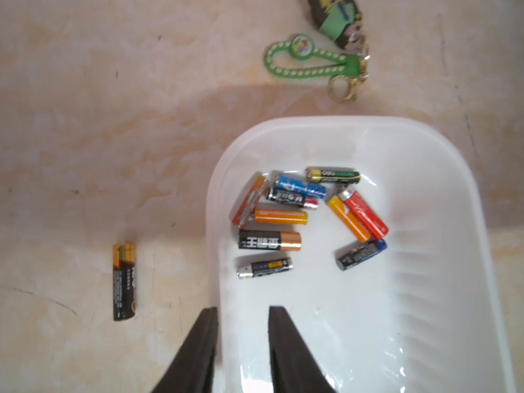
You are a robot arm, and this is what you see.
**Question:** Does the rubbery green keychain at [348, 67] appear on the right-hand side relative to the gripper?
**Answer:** Yes.

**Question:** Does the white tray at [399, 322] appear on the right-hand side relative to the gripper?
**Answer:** Yes.

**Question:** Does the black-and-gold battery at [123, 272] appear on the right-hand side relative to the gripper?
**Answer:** No.

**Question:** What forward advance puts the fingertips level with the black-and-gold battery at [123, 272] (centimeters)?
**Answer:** 5.2 cm in the pointing direction.

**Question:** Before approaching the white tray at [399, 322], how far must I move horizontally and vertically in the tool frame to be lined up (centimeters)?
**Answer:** Aligning the claw with the white tray at [399, 322] in the gripper's own frame takes 13.0 cm to the right and 8.3 cm down.

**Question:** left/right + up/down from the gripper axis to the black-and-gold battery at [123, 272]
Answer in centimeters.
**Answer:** Shift 8.2 cm to the left and 2.7 cm down.

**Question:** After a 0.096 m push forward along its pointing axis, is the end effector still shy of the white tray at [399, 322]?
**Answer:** No.

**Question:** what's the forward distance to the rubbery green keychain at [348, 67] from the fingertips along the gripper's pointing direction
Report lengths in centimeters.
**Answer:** About 16.7 cm, forward only.

